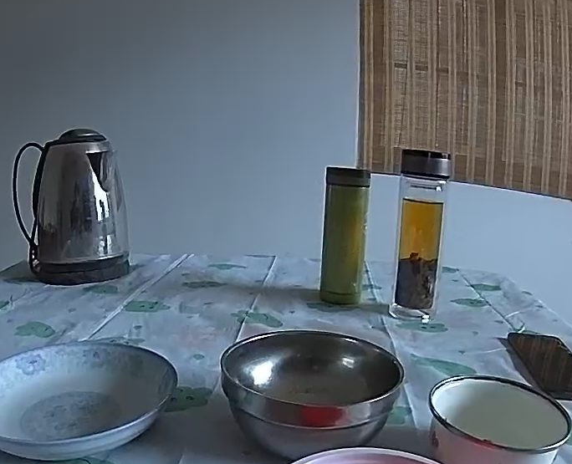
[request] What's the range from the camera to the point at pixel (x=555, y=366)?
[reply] About 0.493m.
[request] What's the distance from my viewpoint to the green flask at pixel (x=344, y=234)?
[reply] About 0.686m.
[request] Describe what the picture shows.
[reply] A table with a patterned cloth holds a shiny metal kettle, a green flask, a clear bottle of amber liquid, several bowls and a dark flat object, with a pale wall and a woven brown blind behind.
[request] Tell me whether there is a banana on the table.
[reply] No, there isn't.
